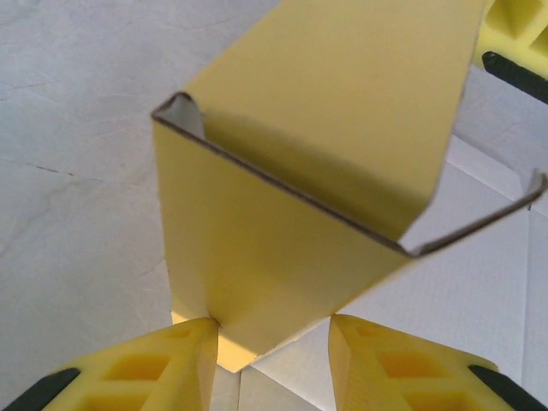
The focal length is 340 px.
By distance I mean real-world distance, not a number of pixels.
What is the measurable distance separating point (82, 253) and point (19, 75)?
0.383 ft

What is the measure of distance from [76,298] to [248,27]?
0.229m

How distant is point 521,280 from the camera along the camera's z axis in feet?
0.682

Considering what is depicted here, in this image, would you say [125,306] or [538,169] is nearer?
[125,306]

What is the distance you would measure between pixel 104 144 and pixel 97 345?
0.337 feet

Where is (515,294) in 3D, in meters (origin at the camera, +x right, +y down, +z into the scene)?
(0.149, 0.054, 0.201)

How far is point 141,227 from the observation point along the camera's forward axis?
0.163m

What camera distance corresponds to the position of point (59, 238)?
0.151 m

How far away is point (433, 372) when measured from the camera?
0.062m

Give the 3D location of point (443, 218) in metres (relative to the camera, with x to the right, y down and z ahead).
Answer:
(0.112, 0.008, 0.216)

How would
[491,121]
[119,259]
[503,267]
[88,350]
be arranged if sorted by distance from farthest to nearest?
[491,121], [503,267], [119,259], [88,350]

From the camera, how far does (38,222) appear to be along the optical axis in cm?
15.2

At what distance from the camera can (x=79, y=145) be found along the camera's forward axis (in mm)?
176

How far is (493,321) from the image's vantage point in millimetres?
188

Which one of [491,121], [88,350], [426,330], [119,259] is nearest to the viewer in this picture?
[88,350]

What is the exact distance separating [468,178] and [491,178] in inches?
0.85

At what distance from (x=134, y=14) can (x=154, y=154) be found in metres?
0.126

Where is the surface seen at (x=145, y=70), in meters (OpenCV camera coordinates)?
(-0.079, -0.087, 0.214)

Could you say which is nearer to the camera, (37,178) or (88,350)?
(88,350)

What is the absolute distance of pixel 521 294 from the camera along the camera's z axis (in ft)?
0.664

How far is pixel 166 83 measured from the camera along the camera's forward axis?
8.38 inches

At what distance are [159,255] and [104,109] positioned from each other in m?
0.095

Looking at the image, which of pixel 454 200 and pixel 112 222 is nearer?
pixel 112 222
